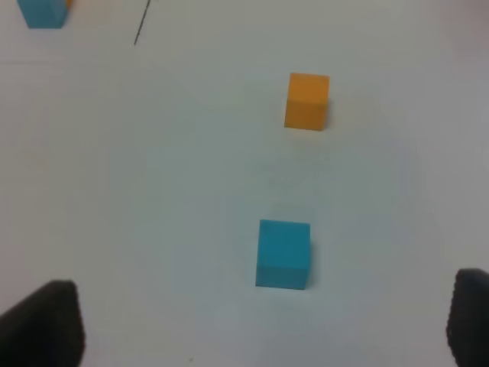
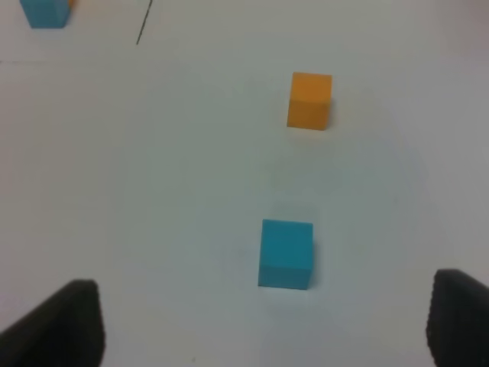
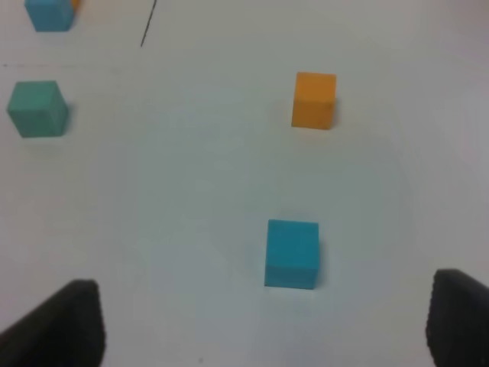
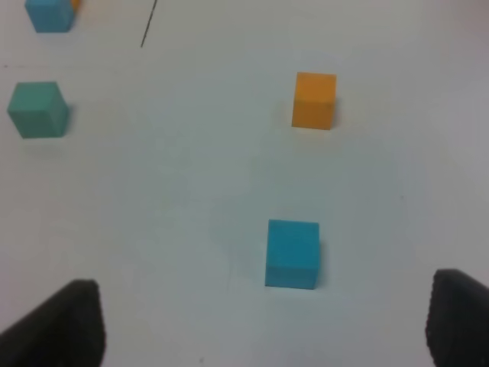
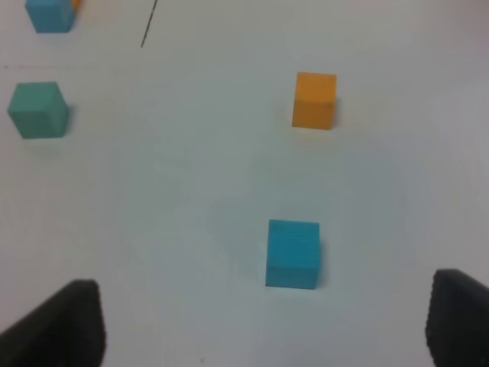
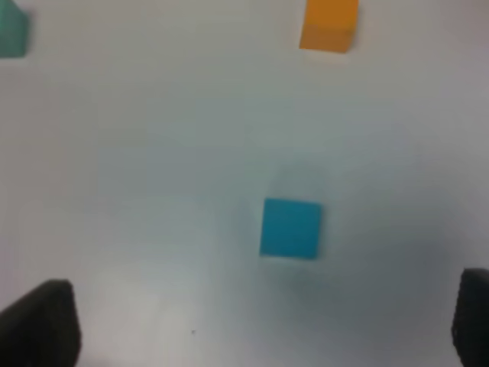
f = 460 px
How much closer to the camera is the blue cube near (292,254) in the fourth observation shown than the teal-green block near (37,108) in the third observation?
9.6 cm.
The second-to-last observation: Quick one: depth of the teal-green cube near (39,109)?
~45.8 cm.
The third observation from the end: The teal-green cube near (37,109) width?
~6.3 cm.
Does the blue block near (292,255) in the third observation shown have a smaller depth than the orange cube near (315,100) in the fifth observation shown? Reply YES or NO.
YES.
